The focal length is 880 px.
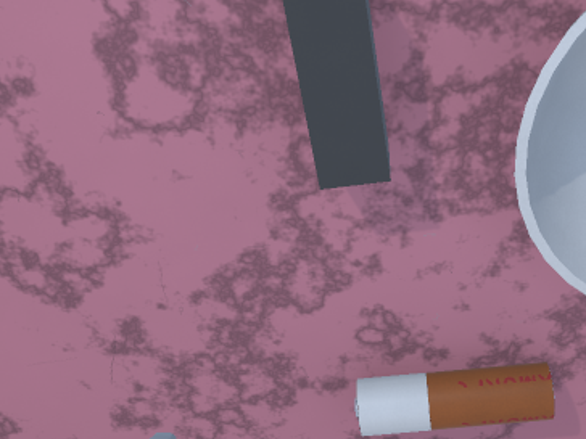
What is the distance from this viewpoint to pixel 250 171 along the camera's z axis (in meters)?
0.28

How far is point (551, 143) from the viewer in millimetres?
247

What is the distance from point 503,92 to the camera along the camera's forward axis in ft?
0.85

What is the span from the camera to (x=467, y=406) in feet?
0.99

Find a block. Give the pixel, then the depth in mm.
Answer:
(337,69), 235 mm

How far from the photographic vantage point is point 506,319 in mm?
306

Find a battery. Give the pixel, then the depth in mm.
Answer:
[454,399], 304 mm

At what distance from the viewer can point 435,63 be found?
0.26 meters

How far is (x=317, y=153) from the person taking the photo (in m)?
0.25

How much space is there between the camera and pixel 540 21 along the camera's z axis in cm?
24.6

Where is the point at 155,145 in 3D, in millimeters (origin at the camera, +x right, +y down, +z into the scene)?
(-42, -22, 276)
